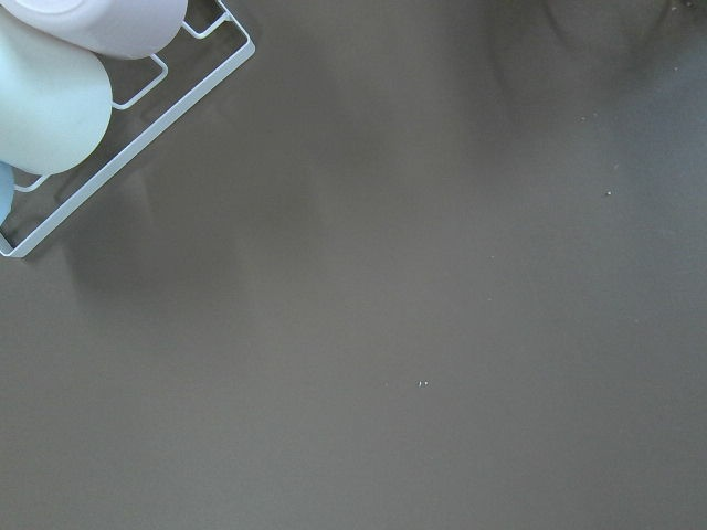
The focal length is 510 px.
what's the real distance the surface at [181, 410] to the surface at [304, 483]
4 inches.
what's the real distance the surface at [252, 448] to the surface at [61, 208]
8 inches.
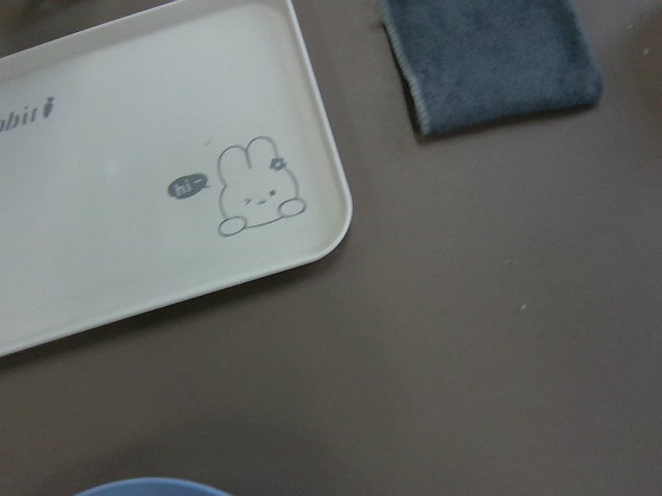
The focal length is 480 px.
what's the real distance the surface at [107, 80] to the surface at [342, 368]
11 inches.
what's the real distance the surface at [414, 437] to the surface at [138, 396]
7 inches.
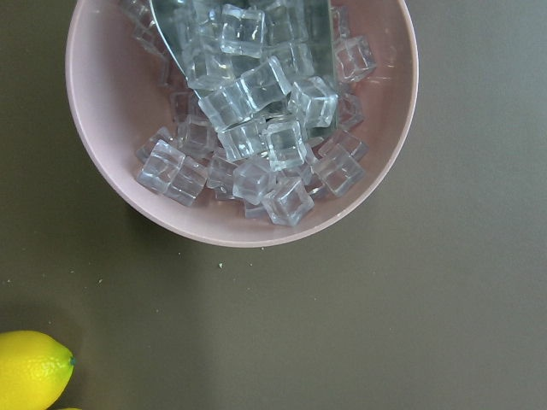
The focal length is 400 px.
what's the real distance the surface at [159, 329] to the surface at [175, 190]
5 inches.
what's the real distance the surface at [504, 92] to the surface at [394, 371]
10 inches.
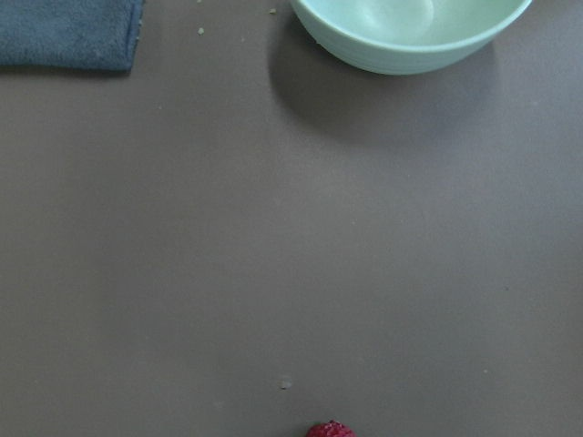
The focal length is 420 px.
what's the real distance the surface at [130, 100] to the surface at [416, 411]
9 inches.
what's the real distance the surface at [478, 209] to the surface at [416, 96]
3 inches.
